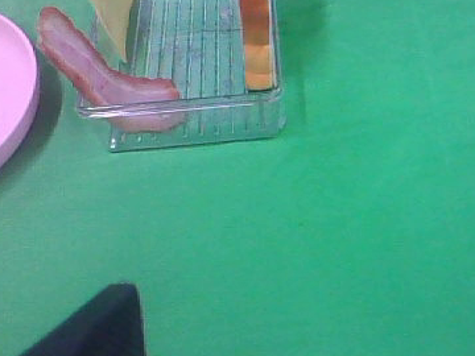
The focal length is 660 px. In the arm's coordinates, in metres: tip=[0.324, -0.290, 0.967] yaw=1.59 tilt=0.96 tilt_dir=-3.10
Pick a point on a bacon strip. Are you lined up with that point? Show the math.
Bacon strip: at (62, 42)
Spot straight below the gripper: below the picture
Gap right in the picture ≈ -0.160 m
Gap up in the picture ≈ 0.249 m
Picture right, in the arm's axes = (cos(yaw), sin(yaw)) = (cos(1.59), sin(1.59)) = (-0.019, 1.000)
Picture up, in the arm's axes = (-sin(yaw), cos(yaw)) = (-1.000, -0.019)
Move = gap right × picture right + gap up × picture up = -0.160 × (-0.019, 1.000) + 0.249 × (-1.000, -0.019) = (-0.246, -0.165) m
Target = tip + move = (0.324, -0.290) + (-0.246, -0.165) = (0.078, -0.455) m
Distance to move = √((-0.246)² + (-0.165)²) = 0.296 m
Lined up (within 0.02 m)? 0.296 ≥ 0.02, so no
